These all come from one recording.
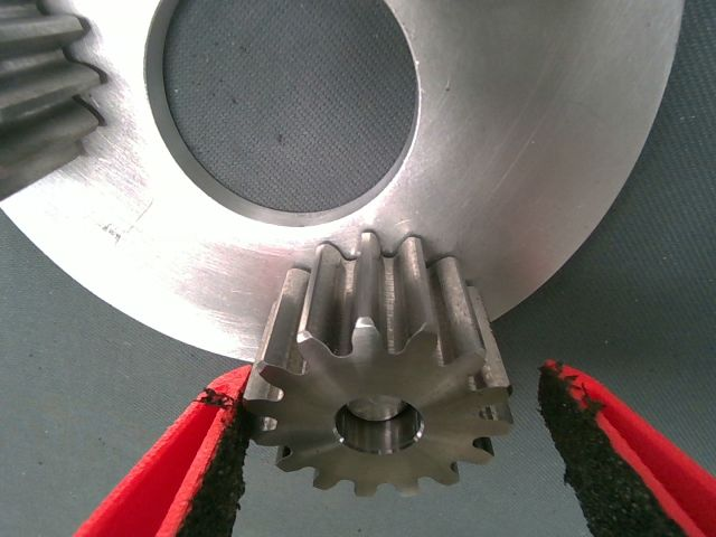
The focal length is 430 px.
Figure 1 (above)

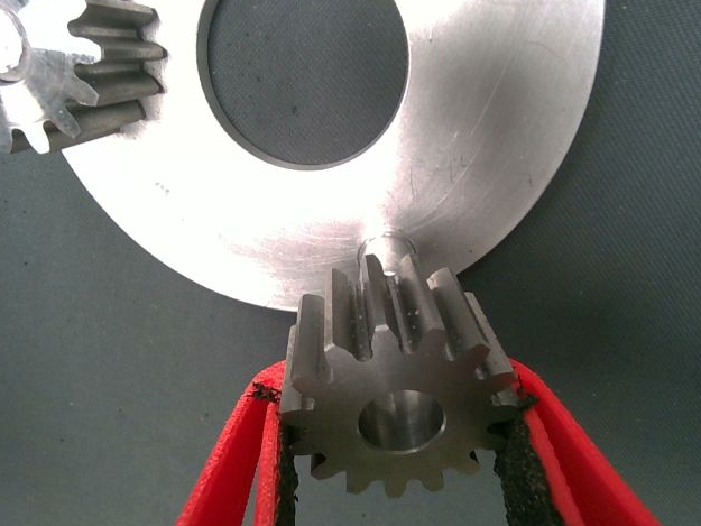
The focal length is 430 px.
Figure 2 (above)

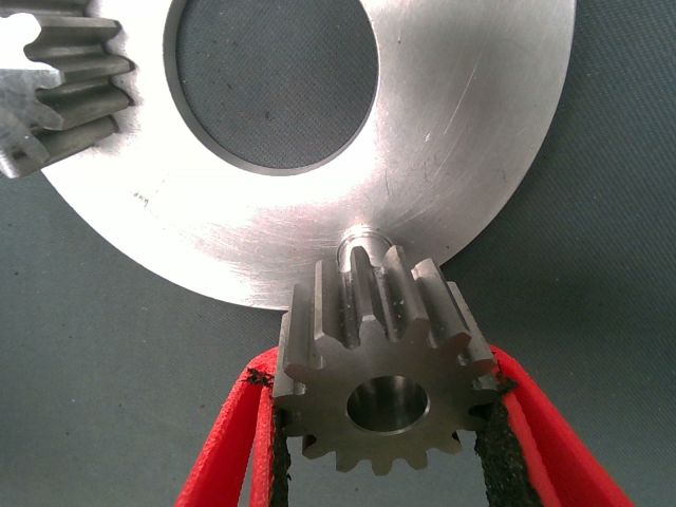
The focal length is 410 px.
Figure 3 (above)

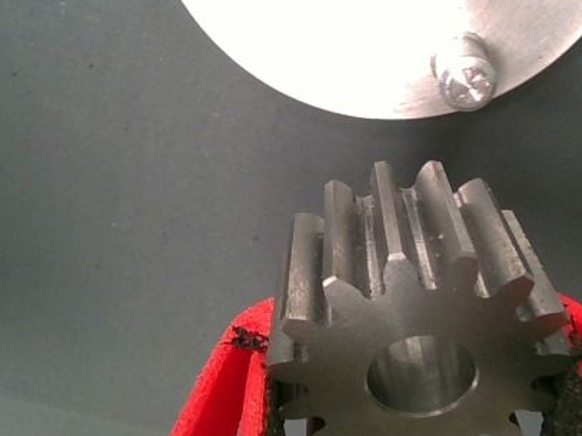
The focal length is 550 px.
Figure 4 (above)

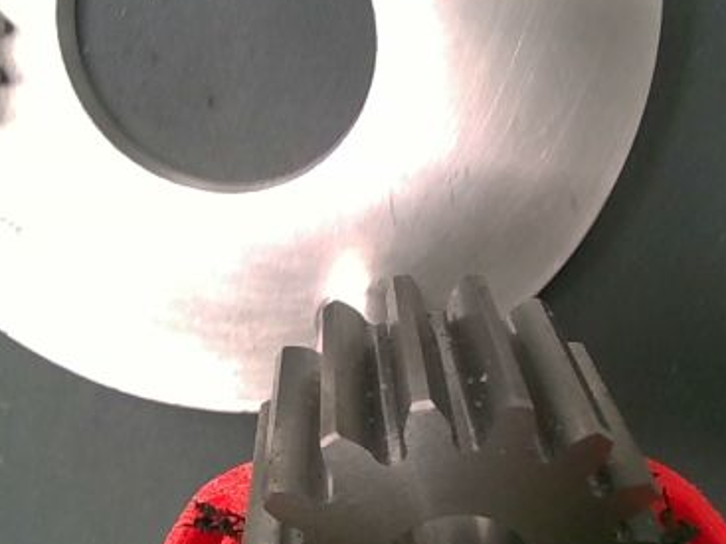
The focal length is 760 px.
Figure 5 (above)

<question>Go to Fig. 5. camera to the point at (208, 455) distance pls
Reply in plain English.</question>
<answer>The depth at the point at (208, 455) is 6.3 inches.</answer>
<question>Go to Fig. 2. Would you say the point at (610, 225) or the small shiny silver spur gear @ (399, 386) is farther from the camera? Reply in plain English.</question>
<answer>Seen from the camera, of the point at (610, 225) and the small shiny silver spur gear @ (399, 386) the further one is the point at (610, 225).</answer>
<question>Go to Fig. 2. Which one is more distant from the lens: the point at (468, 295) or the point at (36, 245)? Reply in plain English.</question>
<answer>Of the point at (468, 295) and the point at (36, 245), the camera is farther from the point at (36, 245).</answer>
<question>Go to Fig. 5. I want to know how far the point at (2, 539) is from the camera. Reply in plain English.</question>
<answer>The distance from the camera to the point at (2, 539) is 6.8 inches.</answer>
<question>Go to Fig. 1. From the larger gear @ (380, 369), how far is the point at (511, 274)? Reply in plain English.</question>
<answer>Between the larger gear @ (380, 369) and the point at (511, 274), the distance is 1.7 inches.</answer>
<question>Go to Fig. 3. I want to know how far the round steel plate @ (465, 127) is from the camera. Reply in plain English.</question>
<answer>From the look of it, the round steel plate @ (465, 127) is 4.0 inches from the camera.</answer>
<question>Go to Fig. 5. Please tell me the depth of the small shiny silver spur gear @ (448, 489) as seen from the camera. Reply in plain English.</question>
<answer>The depth of the small shiny silver spur gear @ (448, 489) is 2.8 inches.</answer>
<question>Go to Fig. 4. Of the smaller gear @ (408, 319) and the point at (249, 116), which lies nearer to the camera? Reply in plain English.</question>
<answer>Of the two, the smaller gear @ (408, 319) and the point at (249, 116), the one nearest the camera is the smaller gear @ (408, 319).</answer>
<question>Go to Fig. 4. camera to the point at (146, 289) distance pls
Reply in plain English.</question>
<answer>Relative to the camera, the point at (146, 289) sits at a depth of 8.9 inches.</answer>
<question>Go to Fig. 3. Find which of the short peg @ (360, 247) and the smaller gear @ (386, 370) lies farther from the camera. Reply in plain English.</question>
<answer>Between the short peg @ (360, 247) and the smaller gear @ (386, 370), the one lying at greater depth is the short peg.</answer>
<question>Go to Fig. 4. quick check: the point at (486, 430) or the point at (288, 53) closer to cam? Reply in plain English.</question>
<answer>Depth-wise, of the point at (486, 430) and the point at (288, 53), the nearer is the point at (486, 430).</answer>
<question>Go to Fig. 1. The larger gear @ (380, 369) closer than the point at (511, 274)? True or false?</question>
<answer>True.</answer>
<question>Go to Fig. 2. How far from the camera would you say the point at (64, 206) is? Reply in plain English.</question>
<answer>The camera is separated from the point at (64, 206) by 5.1 inches.</answer>
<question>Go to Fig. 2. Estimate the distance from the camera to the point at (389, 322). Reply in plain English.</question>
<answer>The distance from the camera to the point at (389, 322) comes out to 2.8 inches.</answer>
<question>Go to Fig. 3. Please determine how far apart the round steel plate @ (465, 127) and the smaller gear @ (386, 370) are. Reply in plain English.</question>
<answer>Measured point to point, the round steel plate @ (465, 127) and the smaller gear @ (386, 370) are 2.5 inches apart.</answer>
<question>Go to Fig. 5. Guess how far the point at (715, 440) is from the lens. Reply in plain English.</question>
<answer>The estimated depth of the point at (715, 440) from the camera is 6.1 inches.</answer>
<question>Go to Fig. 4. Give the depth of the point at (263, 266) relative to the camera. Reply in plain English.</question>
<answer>From where the picture was taken, the point at (263, 266) is about 8.3 inches away.</answer>
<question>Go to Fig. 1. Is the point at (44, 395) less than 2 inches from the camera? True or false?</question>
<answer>False.</answer>
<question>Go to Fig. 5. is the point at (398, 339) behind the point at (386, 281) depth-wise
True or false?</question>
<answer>False.</answer>
